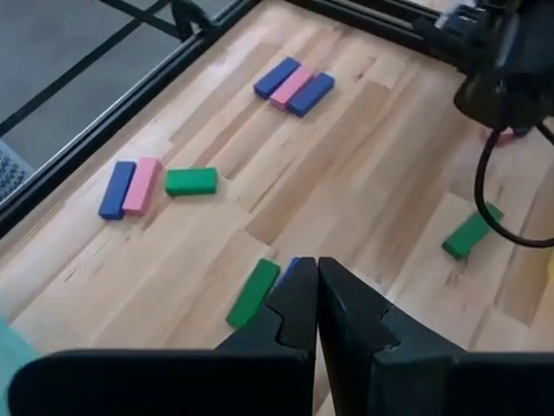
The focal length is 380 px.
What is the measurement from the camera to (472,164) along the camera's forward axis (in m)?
0.45

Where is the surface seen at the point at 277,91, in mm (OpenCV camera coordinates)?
(1, -159, 515)

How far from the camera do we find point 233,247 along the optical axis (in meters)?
0.42

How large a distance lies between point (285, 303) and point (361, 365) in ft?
0.06

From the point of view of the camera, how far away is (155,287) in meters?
0.41

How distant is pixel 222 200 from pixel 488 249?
0.31 m

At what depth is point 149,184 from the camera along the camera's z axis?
0.46 meters

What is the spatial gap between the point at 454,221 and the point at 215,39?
0.44 meters

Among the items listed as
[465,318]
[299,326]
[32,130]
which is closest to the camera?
[299,326]

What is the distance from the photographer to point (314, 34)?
585mm

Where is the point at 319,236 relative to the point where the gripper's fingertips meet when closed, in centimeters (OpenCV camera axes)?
(3.5, 1.2, 31.3)

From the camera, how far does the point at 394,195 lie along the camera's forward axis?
0.44 m

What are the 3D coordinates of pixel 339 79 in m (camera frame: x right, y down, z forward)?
(0.091, -0.185, 0.536)

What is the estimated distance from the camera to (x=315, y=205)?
1.449ft

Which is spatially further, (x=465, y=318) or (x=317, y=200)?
(x=317, y=200)

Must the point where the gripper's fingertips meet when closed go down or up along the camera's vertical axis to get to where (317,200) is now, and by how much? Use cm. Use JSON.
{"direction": "up", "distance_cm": 2.9}

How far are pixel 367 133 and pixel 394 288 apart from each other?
0.21 m

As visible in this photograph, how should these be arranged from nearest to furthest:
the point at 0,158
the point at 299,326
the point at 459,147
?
the point at 299,326 < the point at 459,147 < the point at 0,158

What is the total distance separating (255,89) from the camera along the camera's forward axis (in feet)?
1.73

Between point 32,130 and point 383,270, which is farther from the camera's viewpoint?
point 32,130

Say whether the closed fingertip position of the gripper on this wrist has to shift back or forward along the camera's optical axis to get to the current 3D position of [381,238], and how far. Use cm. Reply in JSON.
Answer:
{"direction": "forward", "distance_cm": 30.6}

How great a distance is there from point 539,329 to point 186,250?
374mm

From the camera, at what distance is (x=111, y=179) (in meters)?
0.46

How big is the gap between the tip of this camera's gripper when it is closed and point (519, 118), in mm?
271

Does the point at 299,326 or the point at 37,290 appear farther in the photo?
the point at 37,290

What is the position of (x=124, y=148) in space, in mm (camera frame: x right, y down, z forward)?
(-204, -79, 502)

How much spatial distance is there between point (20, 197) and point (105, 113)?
149 mm
